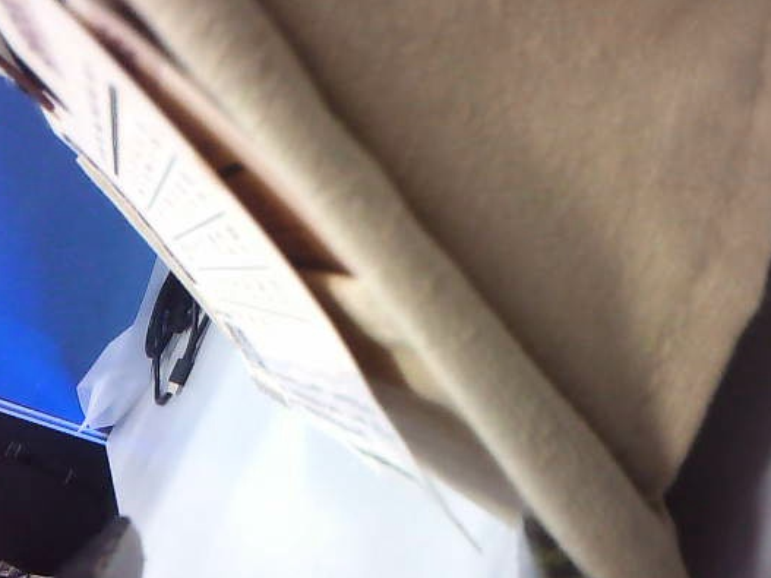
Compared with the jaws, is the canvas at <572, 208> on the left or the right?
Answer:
Relative to my fingers, the canvas at <572, 208> is on my right.
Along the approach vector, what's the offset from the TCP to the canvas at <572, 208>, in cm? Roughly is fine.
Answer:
The gripper's remaining advance to be level with the canvas at <572, 208> is 2 centimetres.
